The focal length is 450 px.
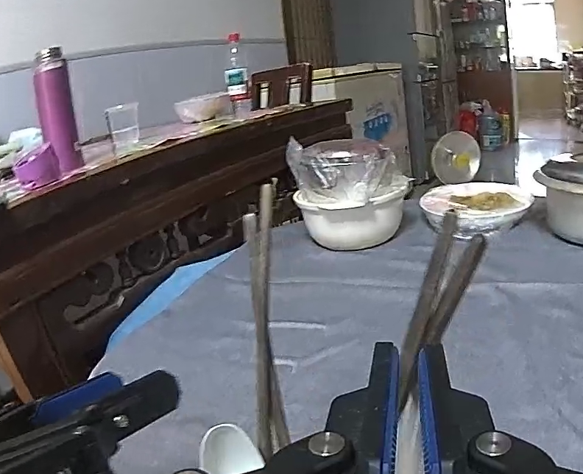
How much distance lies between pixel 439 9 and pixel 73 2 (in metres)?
3.395

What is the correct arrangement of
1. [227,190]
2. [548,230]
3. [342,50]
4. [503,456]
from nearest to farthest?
1. [503,456]
2. [548,230]
3. [227,190]
4. [342,50]

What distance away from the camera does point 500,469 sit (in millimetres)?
65

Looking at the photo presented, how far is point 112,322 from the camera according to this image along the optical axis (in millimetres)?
615

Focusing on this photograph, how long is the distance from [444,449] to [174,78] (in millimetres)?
2115

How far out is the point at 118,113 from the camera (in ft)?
3.016

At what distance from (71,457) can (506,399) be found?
13.05 inches

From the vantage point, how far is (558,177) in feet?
1.812

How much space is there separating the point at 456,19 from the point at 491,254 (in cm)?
458.4

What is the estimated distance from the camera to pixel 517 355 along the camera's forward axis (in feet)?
1.240

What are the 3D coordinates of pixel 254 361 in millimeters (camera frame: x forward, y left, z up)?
(466, 43, -130)

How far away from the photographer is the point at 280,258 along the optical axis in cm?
71.8

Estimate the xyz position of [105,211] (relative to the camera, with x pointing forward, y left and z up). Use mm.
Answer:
(598, 264, 34)

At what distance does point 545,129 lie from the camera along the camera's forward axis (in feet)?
14.165

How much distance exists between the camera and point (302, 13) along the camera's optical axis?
281.5 cm

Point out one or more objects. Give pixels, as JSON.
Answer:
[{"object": "white spoon", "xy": [230, 450]}, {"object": "covered dish", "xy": [475, 207]}]

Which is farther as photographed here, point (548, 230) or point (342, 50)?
point (342, 50)

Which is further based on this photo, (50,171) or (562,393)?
(50,171)
